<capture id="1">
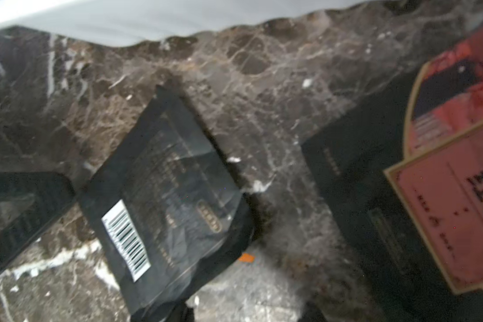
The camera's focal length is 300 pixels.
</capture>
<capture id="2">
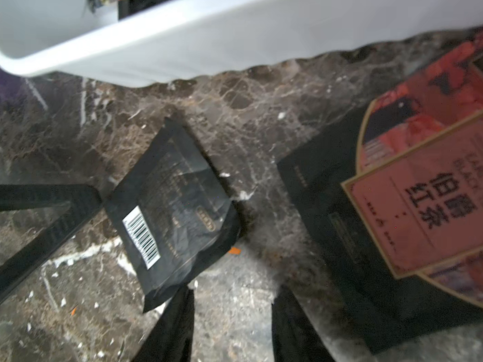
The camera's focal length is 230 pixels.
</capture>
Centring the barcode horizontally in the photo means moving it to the right.
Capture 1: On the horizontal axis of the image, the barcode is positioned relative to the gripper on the left.
